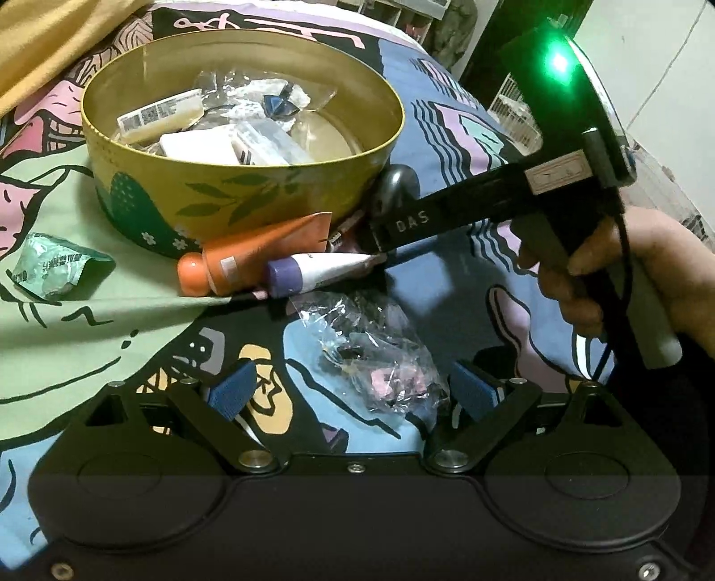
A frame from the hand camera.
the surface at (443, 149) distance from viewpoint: 36.2 centimetres
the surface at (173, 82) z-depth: 28.2 centimetres
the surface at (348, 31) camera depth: 60.1 centimetres
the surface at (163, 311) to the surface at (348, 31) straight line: 73.3 centimetres
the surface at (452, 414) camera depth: 18.4 centimetres
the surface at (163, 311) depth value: 16.8 centimetres
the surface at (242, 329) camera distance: 18.9 centimetres
